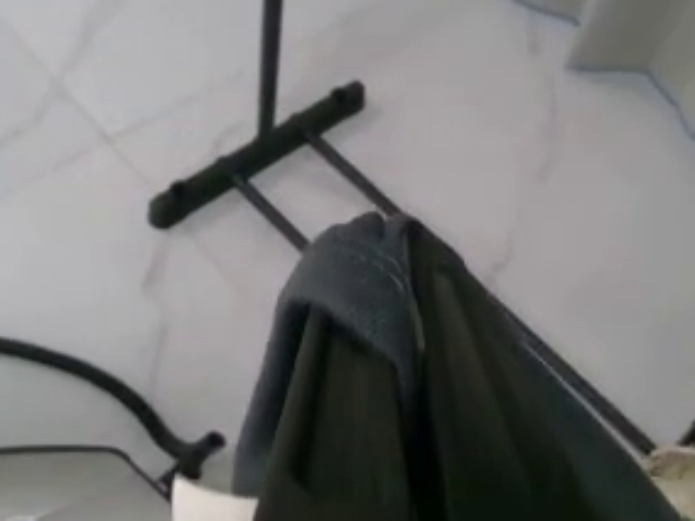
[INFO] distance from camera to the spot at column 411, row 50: 1.39 m.
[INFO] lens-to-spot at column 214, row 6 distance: 1.39 m.
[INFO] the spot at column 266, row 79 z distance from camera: 1.08 m.
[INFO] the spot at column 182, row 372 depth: 1.01 m.
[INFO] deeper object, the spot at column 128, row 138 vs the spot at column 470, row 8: The spot at column 470, row 8.
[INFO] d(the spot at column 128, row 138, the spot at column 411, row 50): 0.51 m.
